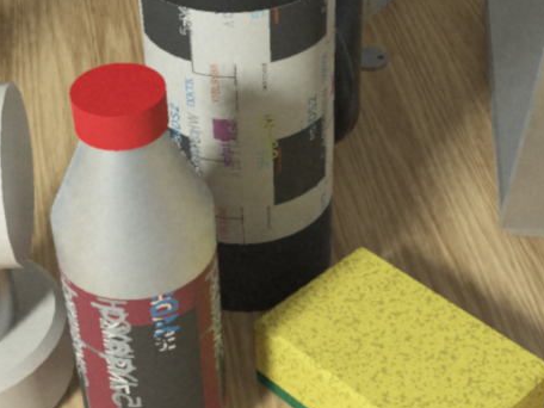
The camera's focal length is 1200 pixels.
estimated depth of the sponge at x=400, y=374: 0.45 metres.
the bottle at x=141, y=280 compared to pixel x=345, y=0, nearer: The bottle at x=141, y=280.
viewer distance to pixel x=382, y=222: 0.57 metres.
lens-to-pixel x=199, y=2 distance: 0.43 metres.
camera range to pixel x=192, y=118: 0.46 metres.
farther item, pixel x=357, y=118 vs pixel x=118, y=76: Pixel x=357, y=118.
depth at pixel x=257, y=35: 0.43 metres.
